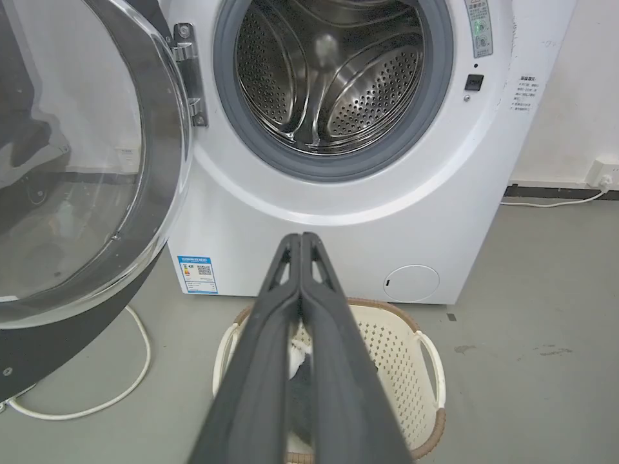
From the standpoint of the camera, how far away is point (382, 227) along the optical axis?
0.570 m

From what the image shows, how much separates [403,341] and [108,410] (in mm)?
510

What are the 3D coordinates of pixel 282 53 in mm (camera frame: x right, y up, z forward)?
(-66, 430, 739)

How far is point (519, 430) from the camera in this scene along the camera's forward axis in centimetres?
51.6

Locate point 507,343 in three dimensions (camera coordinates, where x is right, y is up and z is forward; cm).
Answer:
(41.0, -23.3, 65.0)

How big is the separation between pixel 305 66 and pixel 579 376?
0.885 meters

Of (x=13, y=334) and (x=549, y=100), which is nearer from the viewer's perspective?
(x=13, y=334)

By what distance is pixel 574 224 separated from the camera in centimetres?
99.1

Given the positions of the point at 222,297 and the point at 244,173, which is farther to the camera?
the point at 222,297

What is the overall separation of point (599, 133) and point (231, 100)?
1.174 m

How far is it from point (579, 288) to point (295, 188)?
2.513 ft

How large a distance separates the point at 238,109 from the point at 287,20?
1.195 ft

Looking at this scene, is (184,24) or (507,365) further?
(507,365)

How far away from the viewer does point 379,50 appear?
73.4cm

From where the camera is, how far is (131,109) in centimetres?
31.3

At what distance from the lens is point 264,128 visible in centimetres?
50.5

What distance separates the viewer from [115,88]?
0.297 meters

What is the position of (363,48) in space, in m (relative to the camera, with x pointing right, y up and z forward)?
(0.128, 0.439, 0.732)

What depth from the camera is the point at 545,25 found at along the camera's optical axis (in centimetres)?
37.5

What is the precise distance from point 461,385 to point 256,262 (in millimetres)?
448

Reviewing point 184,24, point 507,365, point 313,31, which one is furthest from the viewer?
point 313,31

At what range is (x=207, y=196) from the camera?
54.5 cm

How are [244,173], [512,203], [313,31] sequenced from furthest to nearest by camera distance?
[512,203] > [313,31] > [244,173]
